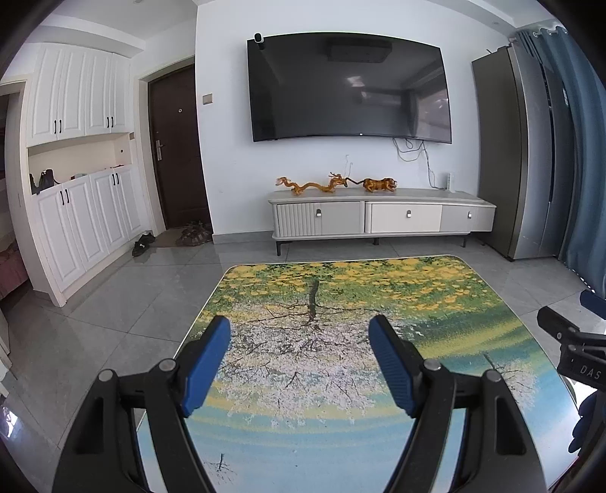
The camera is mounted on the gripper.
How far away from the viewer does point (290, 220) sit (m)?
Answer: Approx. 1.53 metres.
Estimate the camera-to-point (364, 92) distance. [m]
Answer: Approx. 1.33 metres.
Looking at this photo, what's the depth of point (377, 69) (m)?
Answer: Approx. 1.23 metres.
